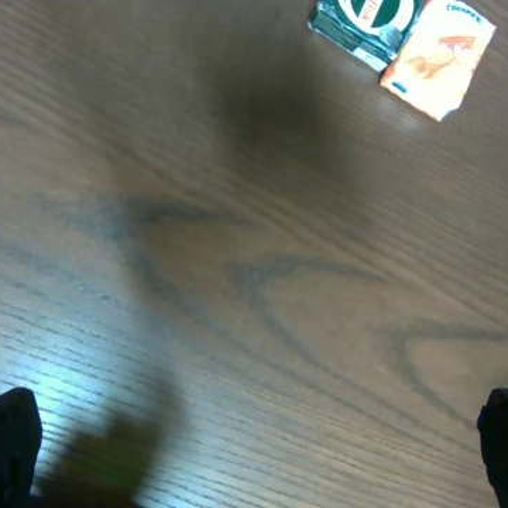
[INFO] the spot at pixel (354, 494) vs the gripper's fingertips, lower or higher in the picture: lower
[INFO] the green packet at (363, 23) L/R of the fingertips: right
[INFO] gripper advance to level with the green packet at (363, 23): 25.4 cm
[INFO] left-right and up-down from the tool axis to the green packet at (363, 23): right by 6.9 cm / up by 7.7 cm
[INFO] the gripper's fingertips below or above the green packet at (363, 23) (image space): below
